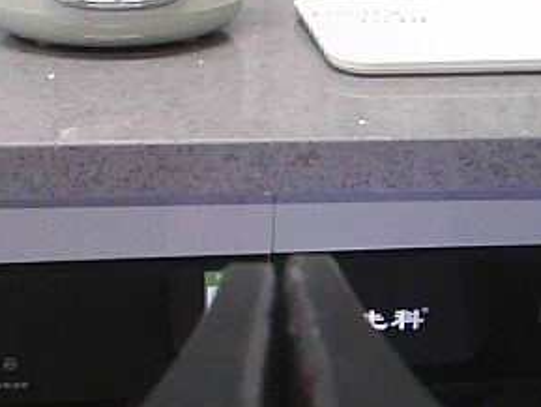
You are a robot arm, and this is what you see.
So is pixel (122, 289) further from the camera than 60 inches, would you say? Write 1 for yes and 0 for no.
0

How much distance separates the camera from pixel (427, 169), in inches? A rough figure will do.
23 inches

the depth at pixel (152, 72), in inches? A rough figure will do.
28 inches

